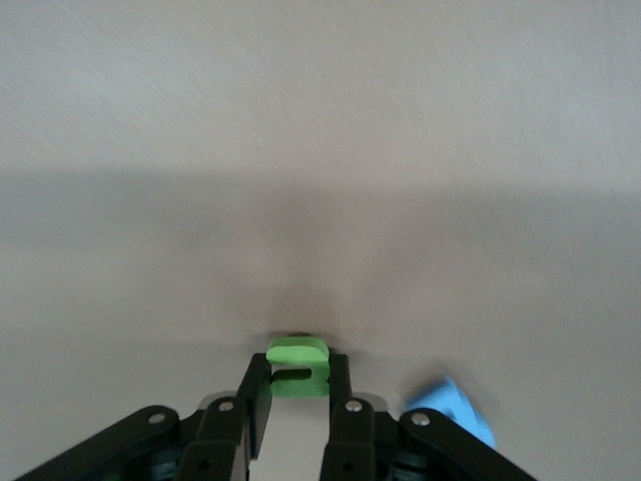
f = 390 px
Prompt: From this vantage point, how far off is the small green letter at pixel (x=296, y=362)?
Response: From the viewpoint of this photo, the small green letter at pixel (x=296, y=362) is 14.7 cm away.

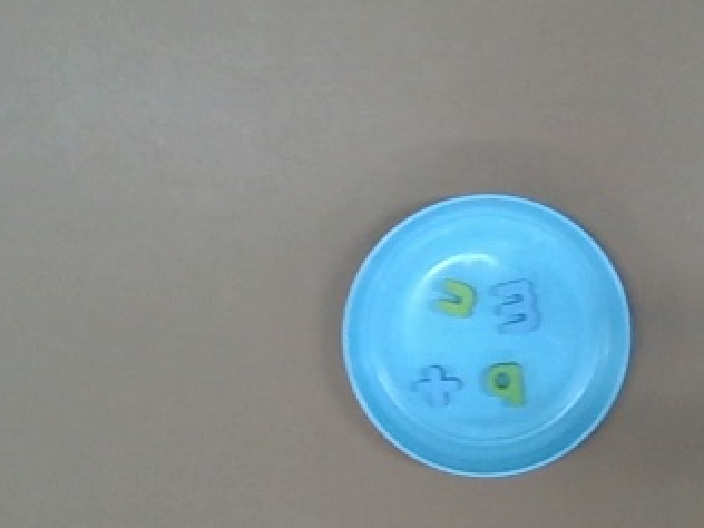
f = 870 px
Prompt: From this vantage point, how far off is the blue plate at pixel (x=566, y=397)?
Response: From the viewpoint of this photo, the blue plate at pixel (x=566, y=397) is 60.7 cm away.

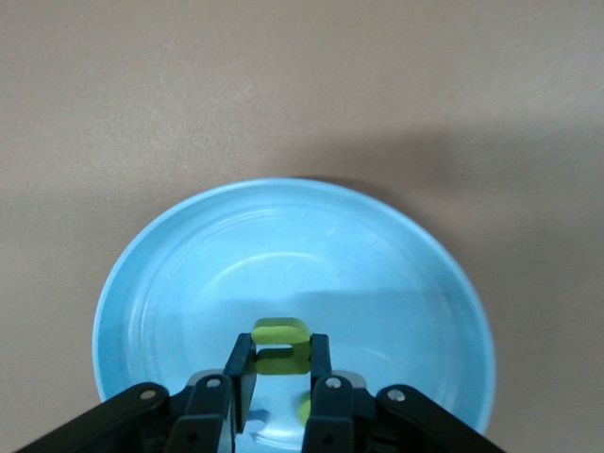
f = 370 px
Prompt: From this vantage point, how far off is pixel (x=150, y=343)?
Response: From the viewpoint of this photo, pixel (x=150, y=343) is 20.4 cm away.

